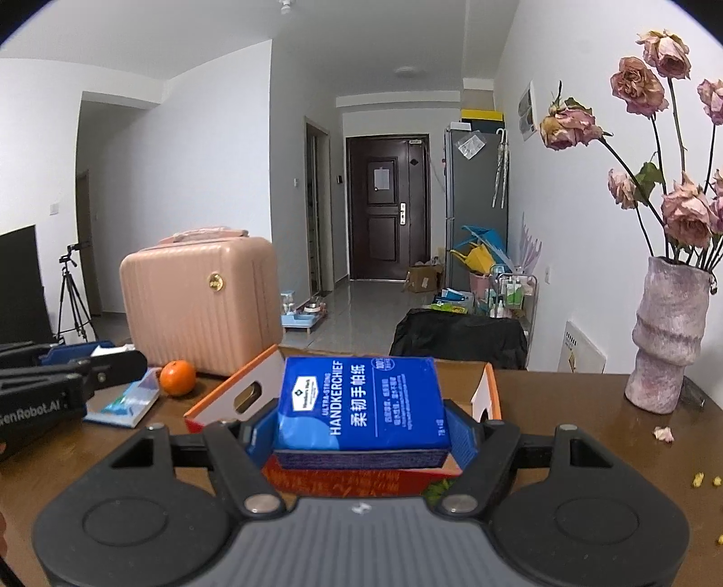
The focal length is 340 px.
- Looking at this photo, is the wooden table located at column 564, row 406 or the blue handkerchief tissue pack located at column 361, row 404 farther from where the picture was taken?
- the wooden table
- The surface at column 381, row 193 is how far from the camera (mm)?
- 4504 mm
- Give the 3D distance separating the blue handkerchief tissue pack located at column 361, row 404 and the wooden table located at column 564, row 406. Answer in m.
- 0.454 m
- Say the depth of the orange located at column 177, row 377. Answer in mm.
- 488 mm
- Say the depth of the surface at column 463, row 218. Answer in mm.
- 2762 mm
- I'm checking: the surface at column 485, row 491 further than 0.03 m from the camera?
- yes
